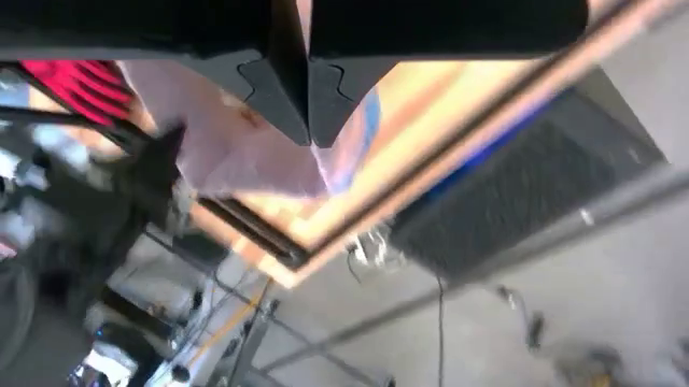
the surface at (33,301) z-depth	0.7 ft
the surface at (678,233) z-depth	4.4 ft
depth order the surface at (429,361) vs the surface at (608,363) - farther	the surface at (429,361)
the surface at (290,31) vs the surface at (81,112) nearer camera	the surface at (290,31)
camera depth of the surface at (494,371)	7.6 ft
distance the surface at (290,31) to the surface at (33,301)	0.8 ft
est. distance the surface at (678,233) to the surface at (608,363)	3.3 ft
